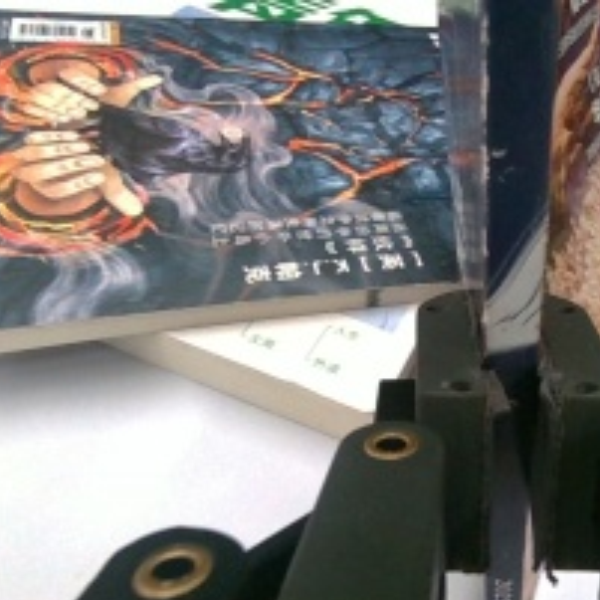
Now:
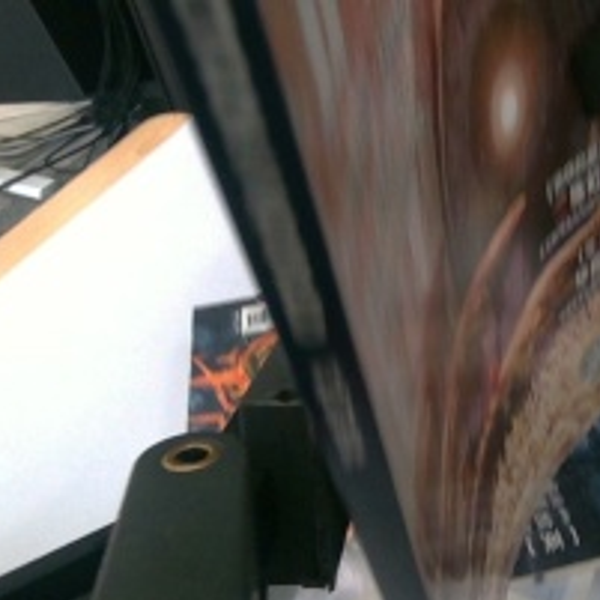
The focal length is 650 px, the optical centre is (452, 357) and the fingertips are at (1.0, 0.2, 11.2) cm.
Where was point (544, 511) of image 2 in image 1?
[383, 235]
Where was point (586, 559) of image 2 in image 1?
[429, 283]
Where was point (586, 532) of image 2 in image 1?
[430, 258]
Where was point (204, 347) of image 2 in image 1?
out of view
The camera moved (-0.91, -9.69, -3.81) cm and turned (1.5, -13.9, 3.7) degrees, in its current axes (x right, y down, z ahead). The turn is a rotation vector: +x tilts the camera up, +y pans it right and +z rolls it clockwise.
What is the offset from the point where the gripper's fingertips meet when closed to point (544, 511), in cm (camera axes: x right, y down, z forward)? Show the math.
Match in image 1: (383, 235)
Lens distortion: small
Corrected for the turn = (383, 235) rotated by (-1.5, 13.9, -3.7) degrees = (534, 252)
Shift in y = 252 - 511 = -259 px
Pixels from centre = 252 - 357 = -105 px
Depth = (focal length * move down - pixels from centre * move ahead) / shift = (650 * (-9.69) - (-105) * (-3.81)) / (-259) = (-6298.5 - 400.05) / (-259) = -6698.55 / (-259) = 25.9 cm
Right of the camera = (x - centre x) * depth / focal length = (544 - 452) * 25.9 / 650 = 3.7 cm
Down from the camera = (y - centre y) * depth / focal length = (511 - 357) * 25.9 / 650 = 6.1 cm
From the fingertips = (right, down, depth) - fingertips = (3.7, 6.1, 25.9) - (1.0, 0.2, 11.2) = (2.7, 5.9, 14.7) cm
Is that point where the fingertips would close? no
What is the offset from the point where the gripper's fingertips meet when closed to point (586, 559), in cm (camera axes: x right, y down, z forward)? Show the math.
Match in image 1: (429, 283)
Lens distortion: small
Corrected for the turn = (429, 283) rotated by (-1.5, 13.9, -3.7) degrees = (584, 295)
Shift in y = 295 - 559 = -264 px
Pixels from centre = 295 - 357 = -62 px
Depth = (focal length * move down - pixels from centre * move ahead) / shift = (650 * (-9.69) - (-62) * (-3.81)) / (-264) = (-6298.5 - 236.22) / (-264) = -6534.72 / (-264) = 24.8 cm
Right of the camera = (x - centre x) * depth / focal length = (586 - 452) * 24.8 / 650 = 5.1 cm
Down from the camera = (y - centre y) * depth / focal length = (559 - 357) * 24.8 / 650 = 7.7 cm
From the fingertips = (right, down, depth) - fingertips = (5.1, 7.7, 24.8) - (1.0, 0.2, 11.2) = (4.1, 7.5, 13.6) cm
Is that point where the fingertips would close? no
